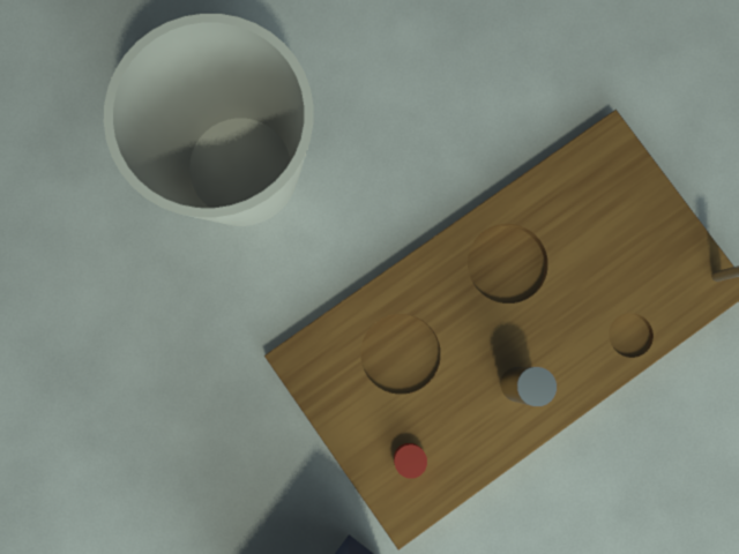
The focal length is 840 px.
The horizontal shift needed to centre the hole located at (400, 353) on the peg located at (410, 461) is 0.041m.
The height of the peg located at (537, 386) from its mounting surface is 0.035m.
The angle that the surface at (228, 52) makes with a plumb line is 8 deg.
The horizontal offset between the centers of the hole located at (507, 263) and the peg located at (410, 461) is 0.086m.
